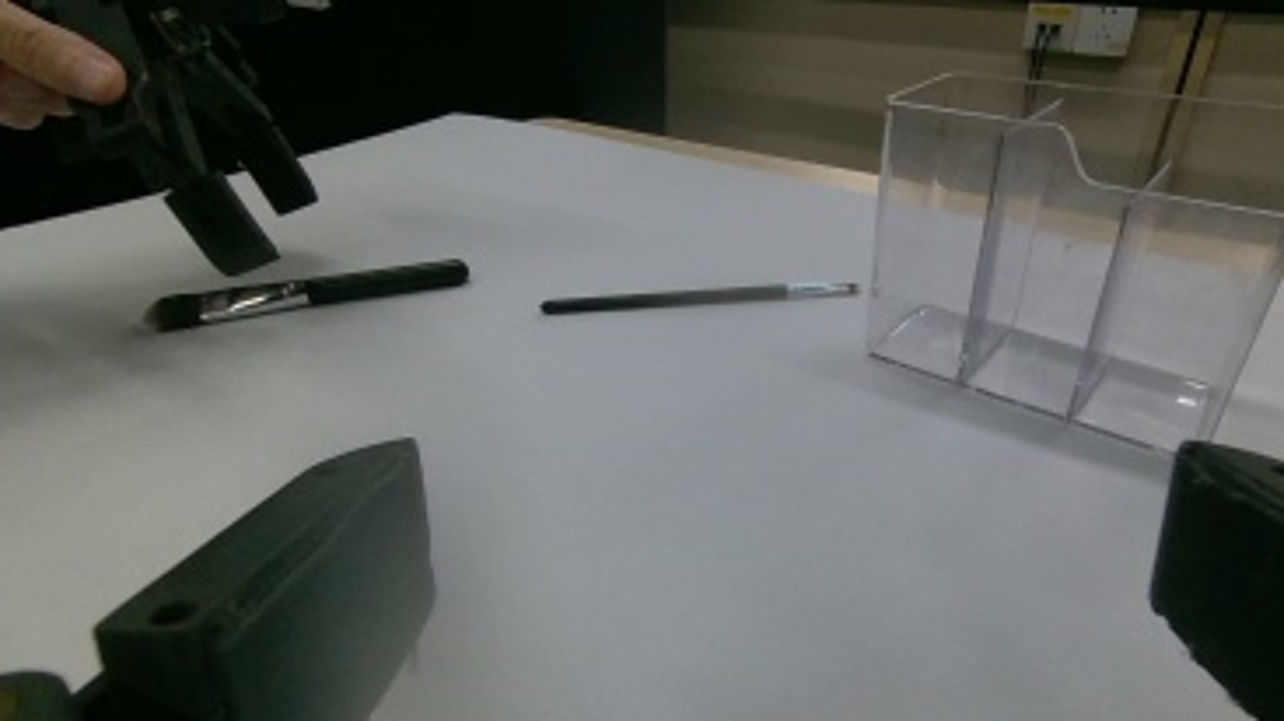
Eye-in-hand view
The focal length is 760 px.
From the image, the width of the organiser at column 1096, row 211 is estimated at 12 centimeters.
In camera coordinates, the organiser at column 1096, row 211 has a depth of 23 centimeters.
